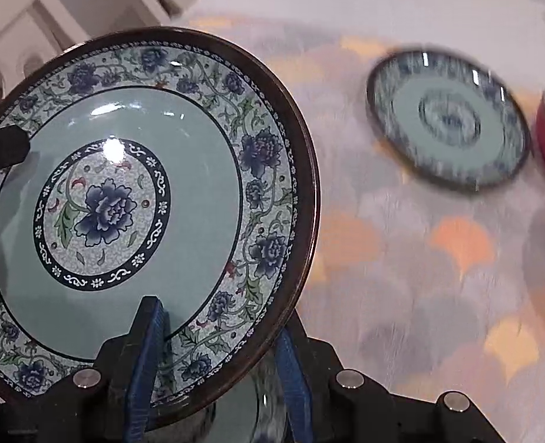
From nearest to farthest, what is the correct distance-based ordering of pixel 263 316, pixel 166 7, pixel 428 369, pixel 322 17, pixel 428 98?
pixel 263 316
pixel 428 369
pixel 428 98
pixel 322 17
pixel 166 7

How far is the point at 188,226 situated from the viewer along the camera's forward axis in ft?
0.421

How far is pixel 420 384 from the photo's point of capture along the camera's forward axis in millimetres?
217

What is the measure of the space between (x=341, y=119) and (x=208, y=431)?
275 mm

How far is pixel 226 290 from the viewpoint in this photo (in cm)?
11.8

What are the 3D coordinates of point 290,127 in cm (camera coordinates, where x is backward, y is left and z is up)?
(-12.2, -0.7, 3.2)

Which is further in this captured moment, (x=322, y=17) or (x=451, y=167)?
(x=322, y=17)

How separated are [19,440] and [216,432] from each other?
0.566 feet

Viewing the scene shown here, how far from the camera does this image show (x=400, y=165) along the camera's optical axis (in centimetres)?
29.6

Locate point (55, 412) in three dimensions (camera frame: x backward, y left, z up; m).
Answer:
(-0.057, 0.043, -0.040)

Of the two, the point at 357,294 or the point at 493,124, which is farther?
the point at 493,124

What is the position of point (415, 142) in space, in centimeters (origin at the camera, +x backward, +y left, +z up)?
(-30.2, -13.0, 6.9)

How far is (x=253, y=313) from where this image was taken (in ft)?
0.363

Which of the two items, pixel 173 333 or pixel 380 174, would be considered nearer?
pixel 173 333

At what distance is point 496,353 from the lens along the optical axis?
22.1 centimetres

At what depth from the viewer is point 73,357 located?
116 mm

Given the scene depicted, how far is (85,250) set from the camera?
130 mm

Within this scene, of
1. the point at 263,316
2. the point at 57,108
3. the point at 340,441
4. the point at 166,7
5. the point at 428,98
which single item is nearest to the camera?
the point at 340,441

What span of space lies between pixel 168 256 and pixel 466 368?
222 mm

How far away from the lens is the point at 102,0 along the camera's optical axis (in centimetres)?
88.2

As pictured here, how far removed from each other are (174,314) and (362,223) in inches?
7.39

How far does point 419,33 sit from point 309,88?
196mm

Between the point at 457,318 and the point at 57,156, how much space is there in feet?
0.892
